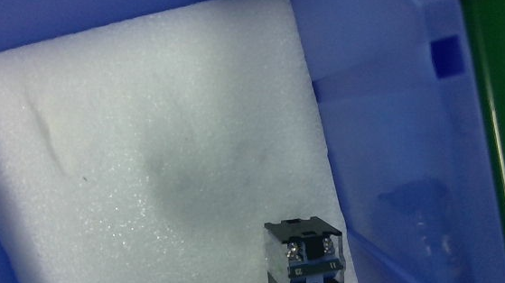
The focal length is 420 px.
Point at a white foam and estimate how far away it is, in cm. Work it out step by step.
Position in the image: (140, 144)
Endpoints: (5, 247), (330, 171)
Apparent size = √((330 - 5)² + (247 - 171)²) = 334 px
Actual size ≈ 16.9 cm
Depth = focal length × actual size / apparent size = 420 × 16.9 / 334 = 21.3 cm
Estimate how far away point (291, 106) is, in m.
0.218
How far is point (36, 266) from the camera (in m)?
0.209
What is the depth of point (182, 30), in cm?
20.8
